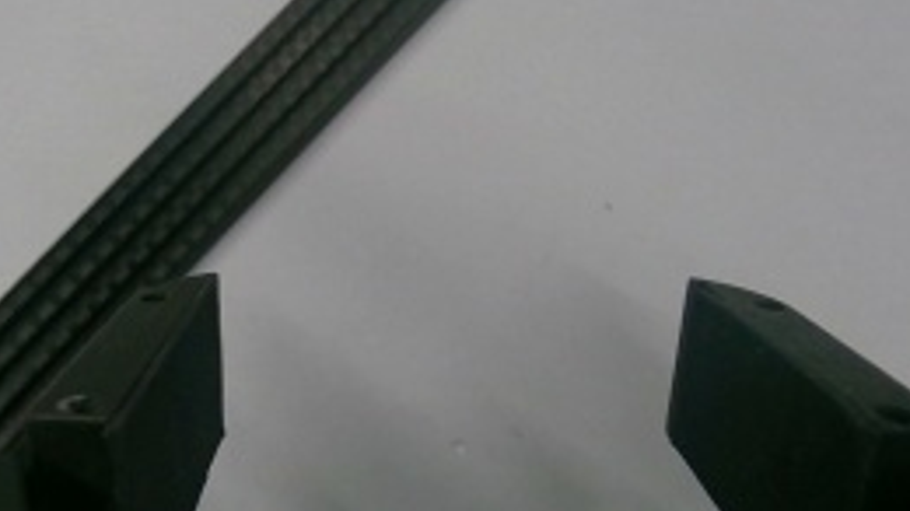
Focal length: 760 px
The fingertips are 0.02 meters off the table.
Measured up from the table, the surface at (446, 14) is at 0.00 meters.
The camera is 0.13 meters above the table.
